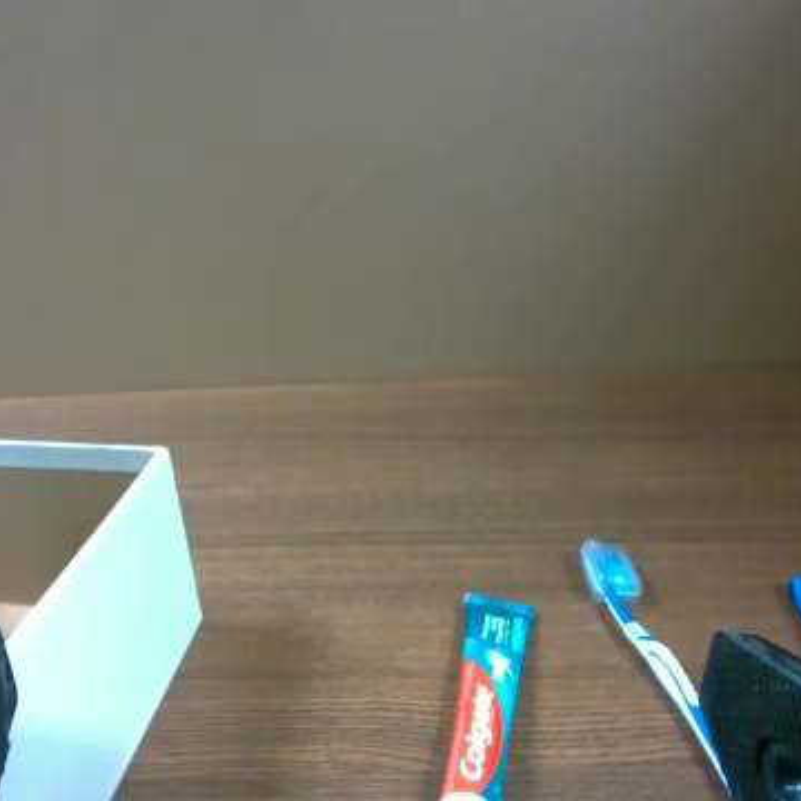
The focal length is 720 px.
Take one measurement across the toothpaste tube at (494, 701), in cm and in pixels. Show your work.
Real span ~ 2.4 cm
Endpoints: (458, 697), (515, 704)
Apparent span = sqrt((515 - 458)**2 + (704 - 697)**2) = 57 px
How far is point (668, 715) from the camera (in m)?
0.306
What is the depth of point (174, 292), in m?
0.594
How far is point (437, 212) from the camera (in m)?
0.569
